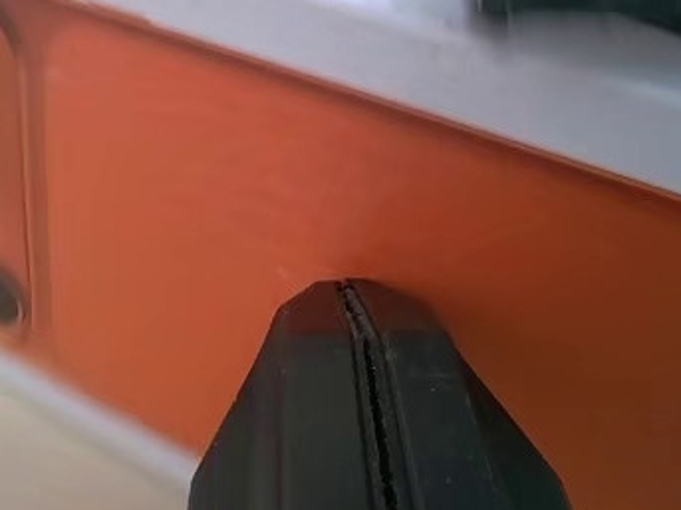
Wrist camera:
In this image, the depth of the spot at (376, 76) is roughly 0.09 m.
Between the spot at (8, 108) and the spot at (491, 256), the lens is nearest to the spot at (491, 256).
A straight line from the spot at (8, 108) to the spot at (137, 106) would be 0.03 m long.
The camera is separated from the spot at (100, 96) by 0.11 m.
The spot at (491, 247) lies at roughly 0.09 m from the camera.
